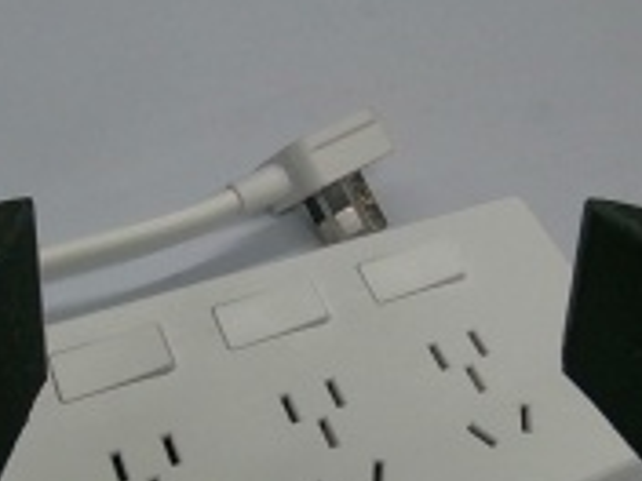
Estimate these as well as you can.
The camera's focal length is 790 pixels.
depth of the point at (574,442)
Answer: 0.205m
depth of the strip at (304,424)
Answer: 0.196m
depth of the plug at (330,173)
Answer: 0.236m
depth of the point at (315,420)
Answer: 0.197m
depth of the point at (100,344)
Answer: 0.197m
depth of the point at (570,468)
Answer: 0.201m
